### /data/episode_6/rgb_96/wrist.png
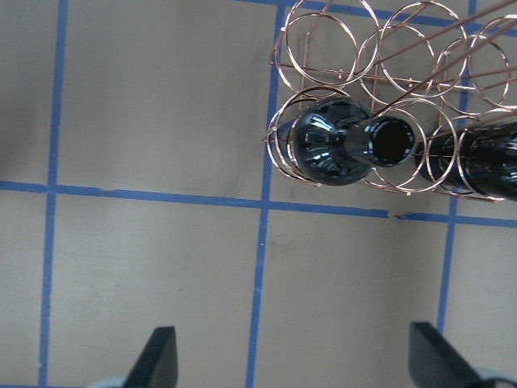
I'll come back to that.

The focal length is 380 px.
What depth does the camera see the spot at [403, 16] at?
Approx. 0.454m
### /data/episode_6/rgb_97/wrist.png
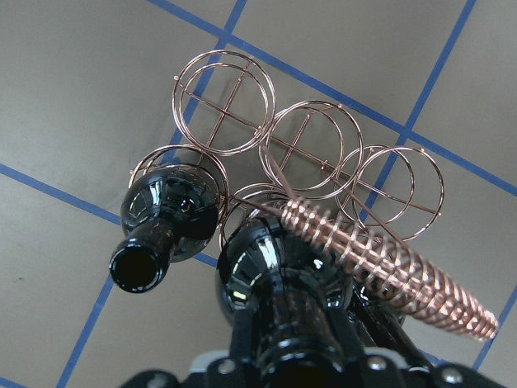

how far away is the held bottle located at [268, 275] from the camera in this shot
Approx. 0.180m
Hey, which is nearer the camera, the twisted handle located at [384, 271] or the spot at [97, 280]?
The twisted handle located at [384, 271]
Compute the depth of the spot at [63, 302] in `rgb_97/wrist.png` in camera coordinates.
Approx. 0.451m
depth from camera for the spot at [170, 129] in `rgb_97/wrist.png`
Approx. 0.429m
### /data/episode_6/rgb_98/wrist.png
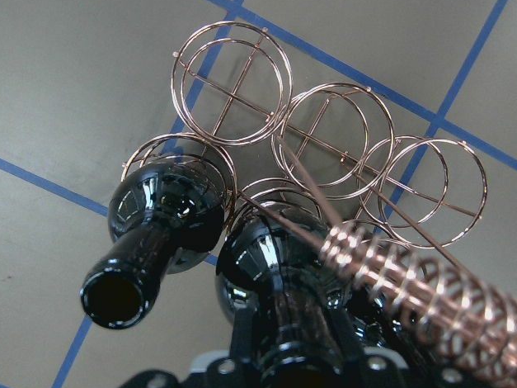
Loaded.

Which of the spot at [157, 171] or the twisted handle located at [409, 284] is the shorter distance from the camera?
The twisted handle located at [409, 284]
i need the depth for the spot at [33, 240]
Approx. 0.400m
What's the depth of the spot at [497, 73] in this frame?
Approx. 0.388m
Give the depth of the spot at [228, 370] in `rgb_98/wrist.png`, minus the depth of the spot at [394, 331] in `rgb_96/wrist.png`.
-0.371m
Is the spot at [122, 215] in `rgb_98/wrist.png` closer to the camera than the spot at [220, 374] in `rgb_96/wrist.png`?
Yes
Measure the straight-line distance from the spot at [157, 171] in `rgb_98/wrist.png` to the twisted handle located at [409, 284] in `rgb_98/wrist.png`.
Approx. 0.161m
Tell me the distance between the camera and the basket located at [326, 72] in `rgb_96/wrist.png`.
Approx. 0.450m
